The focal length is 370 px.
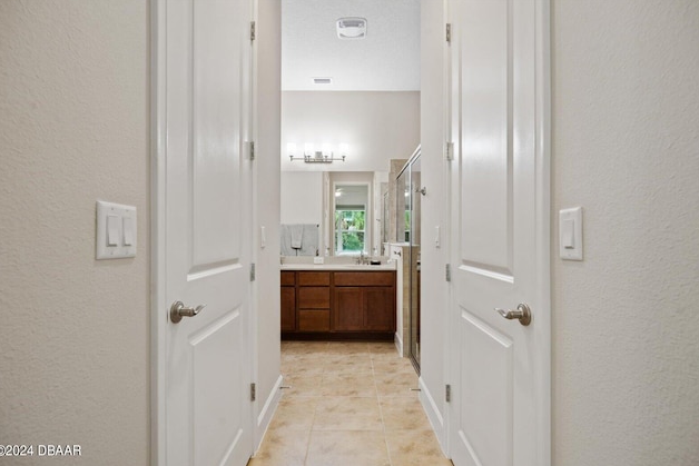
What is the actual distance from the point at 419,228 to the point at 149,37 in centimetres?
240

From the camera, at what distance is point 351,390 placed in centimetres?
260

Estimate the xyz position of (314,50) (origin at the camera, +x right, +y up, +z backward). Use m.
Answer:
(-0.32, 1.67, -3.44)

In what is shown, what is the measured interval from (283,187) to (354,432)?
9.68 ft

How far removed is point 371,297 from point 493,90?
274 centimetres

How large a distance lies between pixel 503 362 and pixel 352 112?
12.0ft

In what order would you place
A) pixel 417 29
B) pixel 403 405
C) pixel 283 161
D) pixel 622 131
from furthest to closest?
1. pixel 283 161
2. pixel 417 29
3. pixel 403 405
4. pixel 622 131

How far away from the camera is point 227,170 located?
1.45 m

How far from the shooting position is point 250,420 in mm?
1752

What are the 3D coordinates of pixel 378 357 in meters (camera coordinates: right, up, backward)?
(0.26, -1.11, -3.33)

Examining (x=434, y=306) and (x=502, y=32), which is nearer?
(x=502, y=32)

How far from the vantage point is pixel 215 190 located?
1.32 meters

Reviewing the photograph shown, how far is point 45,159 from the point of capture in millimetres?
598

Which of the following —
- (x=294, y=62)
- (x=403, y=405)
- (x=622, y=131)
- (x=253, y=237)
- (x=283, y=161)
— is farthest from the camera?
(x=283, y=161)

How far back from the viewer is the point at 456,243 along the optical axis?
1.69 metres

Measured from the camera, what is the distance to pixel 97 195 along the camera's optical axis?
28.4 inches

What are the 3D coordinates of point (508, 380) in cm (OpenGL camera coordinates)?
(49, -46, -117)

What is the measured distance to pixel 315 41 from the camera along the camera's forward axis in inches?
129

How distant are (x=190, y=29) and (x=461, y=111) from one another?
110cm

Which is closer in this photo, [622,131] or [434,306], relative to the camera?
[622,131]

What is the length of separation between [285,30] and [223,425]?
117 inches

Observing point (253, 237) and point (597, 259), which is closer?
point (597, 259)

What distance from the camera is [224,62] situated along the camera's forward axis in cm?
142
